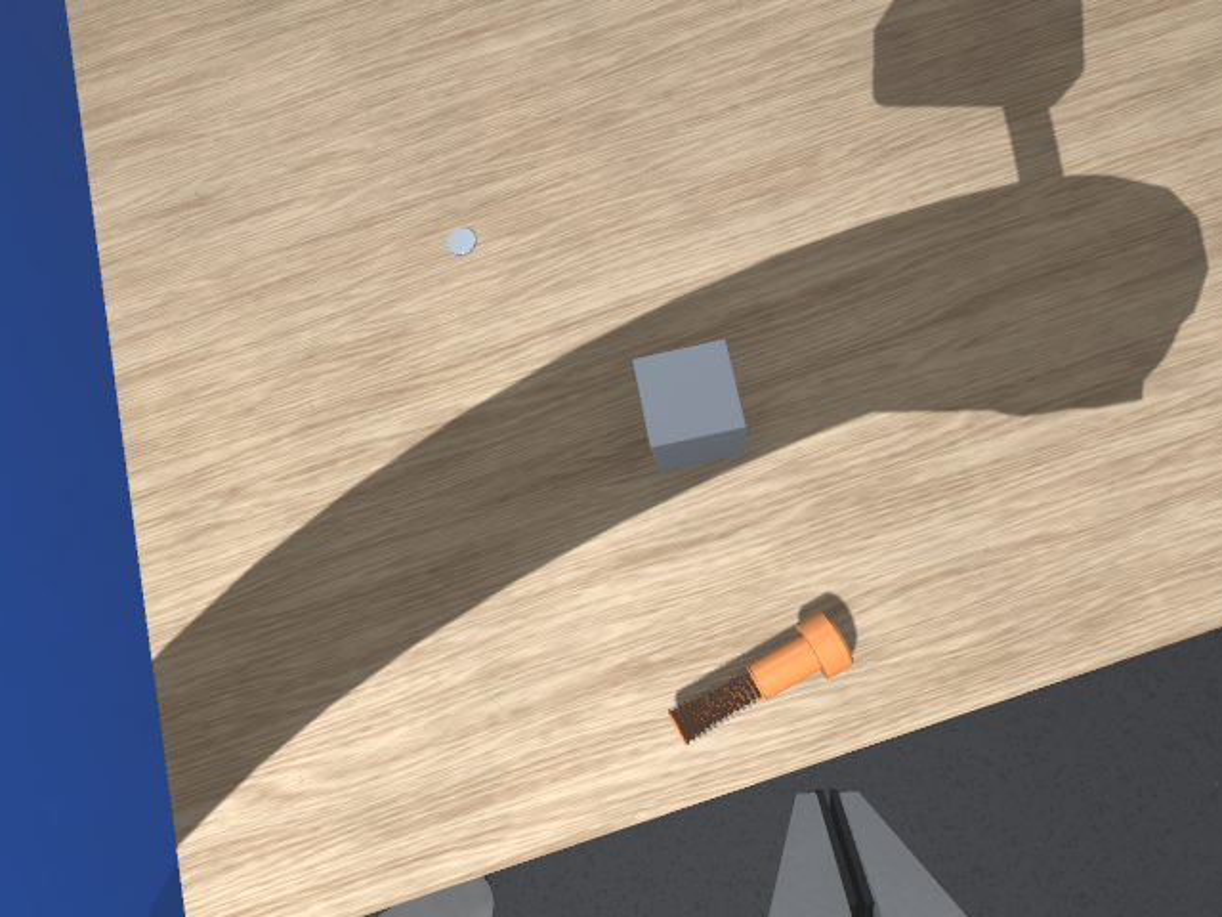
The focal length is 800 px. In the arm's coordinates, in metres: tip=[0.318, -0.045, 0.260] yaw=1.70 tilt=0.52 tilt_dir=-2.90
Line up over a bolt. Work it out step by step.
Bolt: pixel (768, 675)
Going straight down, the gripper lands at: (762, 724)
Offset right in the picture: about 0.004 m
Offset up in the picture: about 0.023 m
Picture right, in the arm's axes = (cos(yaw), sin(yaw)) = (cos(1.70), sin(1.70)) = (-0.129, 0.992)
Picture up, in the arm's axes = (-sin(yaw), cos(yaw)) = (-0.992, -0.129)
Move = offset right * picture right + offset up * picture up = 0.004 * (-0.129, 0.992) + 0.023 * (-0.992, -0.129) = (-0.023, 0.001) m
Goal = tip + move = (0.318, -0.045) + (-0.023, 0.001) = (0.295, -0.044) m
Distance to move = sqrt((-0.023)^2 + 0.001^2) = 0.023 m
Lined up before moving (within 0.02 m)? 0.023 >= 0.02, so no
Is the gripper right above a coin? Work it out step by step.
Coin: pixel (461, 241)
Going straight down, the gripper lands at: (762, 724)
Offset right in the picture: about -0.166 m
Offset up in the picture: about 0.290 m
Picture right, in the arm's axes = (cos(yaw), sin(yaw)) = (cos(1.70), sin(1.70)) = (-0.129, 0.992)
Picture up, in the arm's axes = (-sin(yaw), cos(yaw)) = (-0.992, -0.129)
Move = offset right * picture right + offset up * picture up = -0.166 * (-0.129, 0.992) + 0.290 * (-0.992, -0.129) = (-0.266, -0.202) m
Goal = tip + move = (0.318, -0.045) + (-0.266, -0.202) = (0.052, -0.247) m
Distance to move = sqrt((-0.266)^2 + (-0.202)^2) = 0.334 m
Lined up (within 0.02 m)? 0.334 >= 0.02, so no
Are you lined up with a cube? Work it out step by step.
Cube: pixel (692, 405)
Going straight down, the gripper lands at: (762, 724)
Offset right in the picture: about -0.026 m
Offset up in the picture: about 0.156 m
Picture right, in the arm's axes = (cos(yaw), sin(yaw)) = (cos(1.70), sin(1.70)) = (-0.129, 0.992)
Picture up, in the arm's axes = (-sin(yaw), cos(yaw)) = (-0.992, -0.129)
Move = offset right * picture right + offset up * picture up = -0.026 * (-0.129, 0.992) + 0.156 * (-0.992, -0.129) = (-0.151, -0.046) m
Goal = tip + move = (0.318, -0.045) + (-0.151, -0.046) = (0.167, -0.091) m
Distance to move = sqrt((-0.151)^2 + (-0.046)^2) = 0.158 m
Lined up (within 0.02 m)? 0.158 >= 0.02, so no
